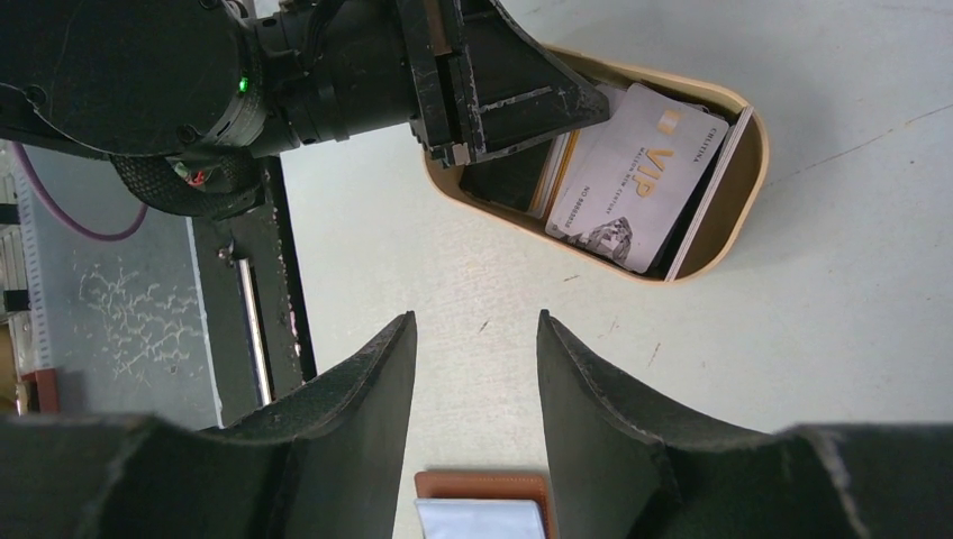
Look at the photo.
Q1. Estimate from the photo: is the whitish VIP card within 360 mm of the gripper's fingertips in a straight line?
A1. yes

Q2. Is the card holder at (x=745, y=174) situated within 260 mm of the tips of the gripper's fingers, straight-line?
A2. yes

